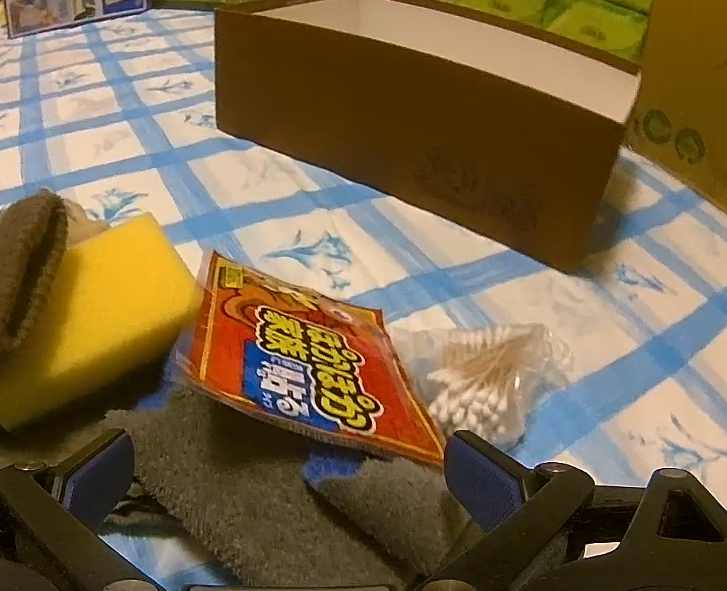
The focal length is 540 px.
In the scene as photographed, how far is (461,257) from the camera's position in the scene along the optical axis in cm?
37.0

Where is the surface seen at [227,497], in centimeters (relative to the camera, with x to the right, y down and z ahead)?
(-4.6, 7.0, 17.6)

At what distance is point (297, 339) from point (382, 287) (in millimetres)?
116

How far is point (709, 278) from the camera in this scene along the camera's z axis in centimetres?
39.7

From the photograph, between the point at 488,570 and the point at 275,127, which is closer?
the point at 488,570

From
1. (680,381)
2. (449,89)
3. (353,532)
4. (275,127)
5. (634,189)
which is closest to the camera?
(353,532)

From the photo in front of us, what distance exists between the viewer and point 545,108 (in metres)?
0.32

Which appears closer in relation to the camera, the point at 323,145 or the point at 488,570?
the point at 488,570

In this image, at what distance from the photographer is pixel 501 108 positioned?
0.33 metres

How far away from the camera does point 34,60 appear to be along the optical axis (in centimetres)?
64.5

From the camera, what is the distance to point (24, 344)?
0.633 ft

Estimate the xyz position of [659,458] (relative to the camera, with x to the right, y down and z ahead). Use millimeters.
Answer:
(164, 86, 256)

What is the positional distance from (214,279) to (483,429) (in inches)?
5.64

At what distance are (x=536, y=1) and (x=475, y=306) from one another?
0.49 metres

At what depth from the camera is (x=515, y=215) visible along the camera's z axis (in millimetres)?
372

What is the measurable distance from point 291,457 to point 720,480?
0.24 m

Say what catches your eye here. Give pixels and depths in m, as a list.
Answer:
- open brown cardboard box (407,131): 0.381 m
- red heat-pack packet (305,364): 0.210 m
- grey fuzzy sock (262,502): 0.175 m
- bed (116,109): 0.506 m

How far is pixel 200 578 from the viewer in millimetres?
185
